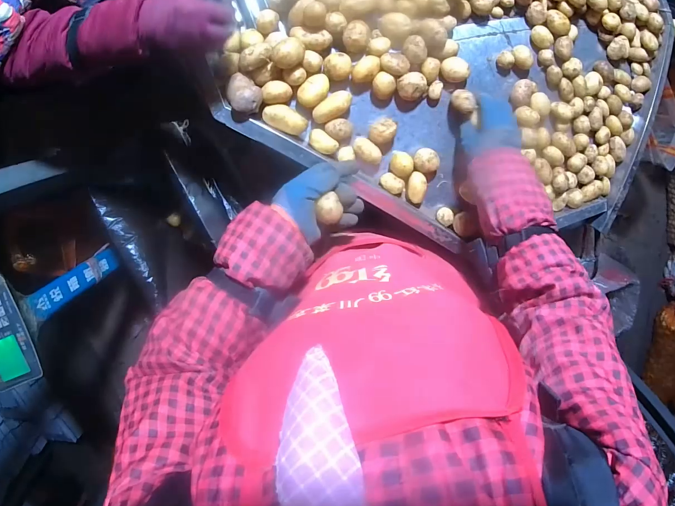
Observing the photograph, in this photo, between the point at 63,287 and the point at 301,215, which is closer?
the point at 301,215

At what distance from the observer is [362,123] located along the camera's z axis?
1.685ft

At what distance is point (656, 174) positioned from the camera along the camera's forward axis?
99.5 centimetres

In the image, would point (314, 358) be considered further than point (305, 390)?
Yes

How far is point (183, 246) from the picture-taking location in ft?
2.851

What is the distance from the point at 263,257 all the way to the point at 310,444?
0.848ft

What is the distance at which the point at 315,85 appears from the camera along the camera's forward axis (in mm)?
462

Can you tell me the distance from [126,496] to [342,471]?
171 mm

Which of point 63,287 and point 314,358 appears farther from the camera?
point 63,287

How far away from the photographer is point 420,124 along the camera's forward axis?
520 mm

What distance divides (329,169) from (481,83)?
12.17 inches

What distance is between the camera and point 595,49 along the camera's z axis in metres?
0.419

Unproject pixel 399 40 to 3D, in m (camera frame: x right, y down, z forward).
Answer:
(0.093, -0.328, 0.448)

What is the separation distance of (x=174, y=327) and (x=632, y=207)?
175.1 cm

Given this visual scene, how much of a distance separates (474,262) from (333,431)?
391 millimetres

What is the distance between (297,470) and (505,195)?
39.9cm

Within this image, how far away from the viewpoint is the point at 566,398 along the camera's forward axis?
0.210m

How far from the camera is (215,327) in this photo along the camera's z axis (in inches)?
13.55

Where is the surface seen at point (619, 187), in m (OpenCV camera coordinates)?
(0.552, -0.132, 0.494)

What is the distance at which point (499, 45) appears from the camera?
0.450m

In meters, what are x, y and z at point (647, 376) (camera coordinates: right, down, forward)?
(1.634, 0.654, 1.156)

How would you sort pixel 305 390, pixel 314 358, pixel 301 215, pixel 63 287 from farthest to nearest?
pixel 63 287
pixel 301 215
pixel 314 358
pixel 305 390

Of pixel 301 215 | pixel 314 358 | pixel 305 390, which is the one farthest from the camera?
pixel 301 215
